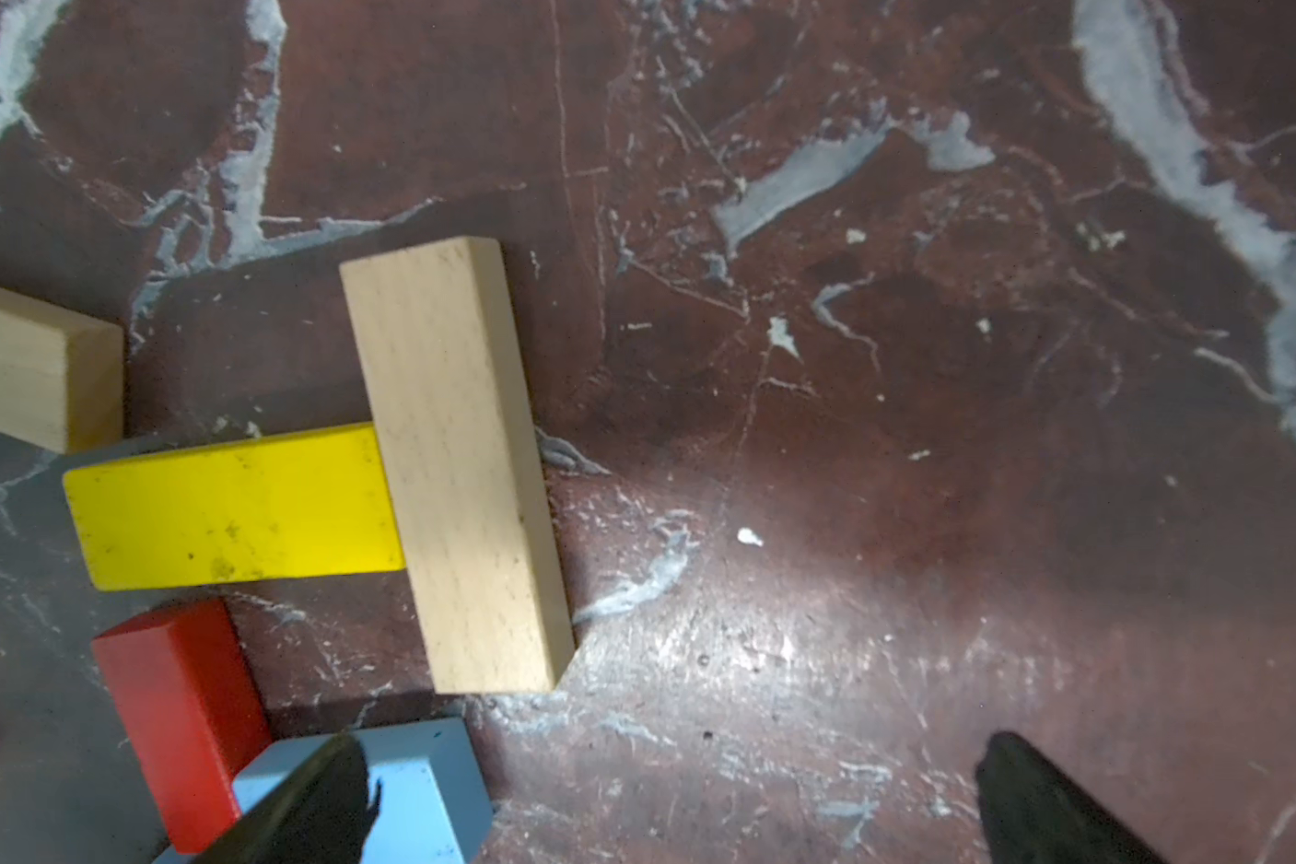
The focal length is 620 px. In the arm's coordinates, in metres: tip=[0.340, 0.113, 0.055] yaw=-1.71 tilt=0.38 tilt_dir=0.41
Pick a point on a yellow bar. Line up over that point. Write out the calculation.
Yellow bar: pixel (275, 506)
Going straight down, the gripper lands at: (714, 624)
Error right in the image ~ -0.098 m
Error up in the image ~ 0.023 m
Image right, in the arm's axes = (cos(yaw), sin(yaw)) = (cos(-1.71), sin(-1.71)) = (-0.139, -0.990)
Image up, in the arm's axes = (-sin(yaw), cos(yaw)) = (0.990, -0.139)
Move = error right * image right + error up * image up = -0.098 * (-0.139, -0.990) + 0.023 * (0.990, -0.139) = (0.036, 0.094) m
New position = tip + move = (0.340, 0.113) + (0.036, 0.094) = (0.376, 0.207) m
Distance to move = sqrt(0.036**2 + 0.094**2) = 0.101 m
Lined up before the move (within 0.02 m)? 0.101 >= 0.02, so no
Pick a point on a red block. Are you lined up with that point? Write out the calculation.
Red block: pixel (171, 663)
Going straight down, the gripper lands at: (714, 624)
Error right in the image ~ -0.135 m
Error up in the image ~ -0.019 m
Image right, in the arm's axes = (cos(yaw), sin(yaw)) = (cos(-1.71), sin(-1.71)) = (-0.139, -0.990)
Image up, in the arm's axes = (-sin(yaw), cos(yaw)) = (0.990, -0.139)
Move = error right * image right + error up * image up = -0.135 * (-0.139, -0.990) + (-0.019) * (0.990, -0.139) = (0.000, 0.136) m
New position = tip + move = (0.340, 0.113) + (0.000, 0.136) = (0.340, 0.249) m
Distance to move = sqrt(0.000**2 + 0.136**2) = 0.136 m
Lined up (within 0.02 m)? 0.136 >= 0.02, so no
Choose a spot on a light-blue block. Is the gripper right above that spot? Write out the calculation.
Light-blue block: pixel (436, 817)
Going straight down, the gripper lands at: (714, 624)
Error right in the image ~ -0.063 m
Error up in the image ~ -0.047 m
Image right, in the arm's axes = (cos(yaw), sin(yaw)) = (cos(-1.71), sin(-1.71)) = (-0.139, -0.990)
Image up, in the arm's axes = (-sin(yaw), cos(yaw)) = (0.990, -0.139)
Move = error right * image right + error up * image up = -0.063 * (-0.139, -0.990) + (-0.047) * (0.990, -0.139) = (-0.038, 0.069) m
New position = tip + move = (0.340, 0.113) + (-0.038, 0.069) = (0.302, 0.182) m
Distance to move = sqrt((-0.038)**2 + 0.069**2) = 0.079 m
Lined up (within 0.02 m)? 0.079 >= 0.02, so no
